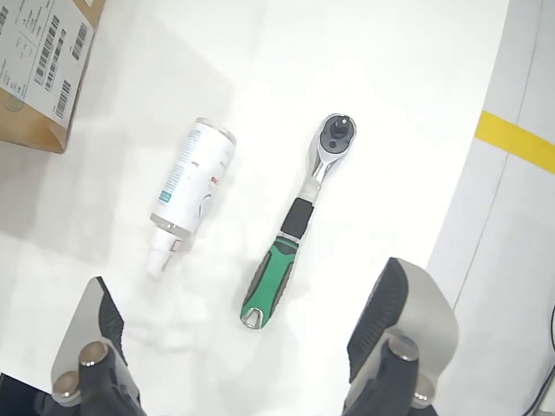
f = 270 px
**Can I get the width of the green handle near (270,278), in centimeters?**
Approximately 2.8 centimeters.

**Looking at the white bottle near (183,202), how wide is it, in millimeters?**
Approximately 40 millimeters.

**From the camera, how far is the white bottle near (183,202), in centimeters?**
Approximately 21.9 centimeters.

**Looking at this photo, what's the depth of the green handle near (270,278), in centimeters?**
Approximately 23.0 centimeters.

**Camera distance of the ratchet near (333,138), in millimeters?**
Approximately 226 millimeters.

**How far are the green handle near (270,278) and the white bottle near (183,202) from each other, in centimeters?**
Approximately 9.6 centimeters.

